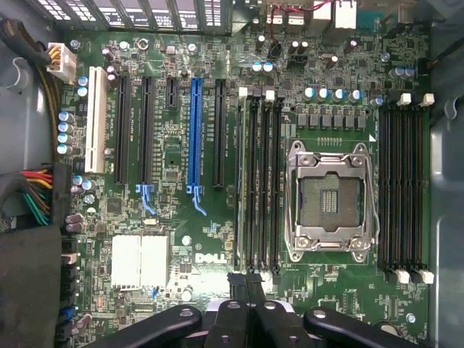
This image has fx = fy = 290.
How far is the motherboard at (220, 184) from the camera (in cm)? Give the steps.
Physical size ≈ 30.2 cm
Endpoints: (72, 187), (427, 182)
Apparent size = sqrt((427 - 72)^2 + (187 - 182)^2) = 355 px
Depth = focal length * physical size / apparent size = 290 * 30.2 / 355 = 24.7 cm
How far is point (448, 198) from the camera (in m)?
0.233
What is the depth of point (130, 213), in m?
0.240
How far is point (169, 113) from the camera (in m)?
0.244
